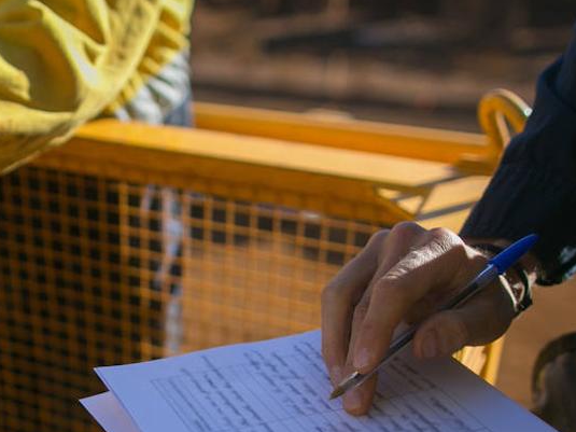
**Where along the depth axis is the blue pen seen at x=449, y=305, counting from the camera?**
64.8 cm

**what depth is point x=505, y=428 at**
60.8 cm

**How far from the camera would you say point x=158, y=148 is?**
88.1 cm

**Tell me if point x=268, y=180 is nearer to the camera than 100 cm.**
yes

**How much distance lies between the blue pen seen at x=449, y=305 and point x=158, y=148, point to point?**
29.1 cm

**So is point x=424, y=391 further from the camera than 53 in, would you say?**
no

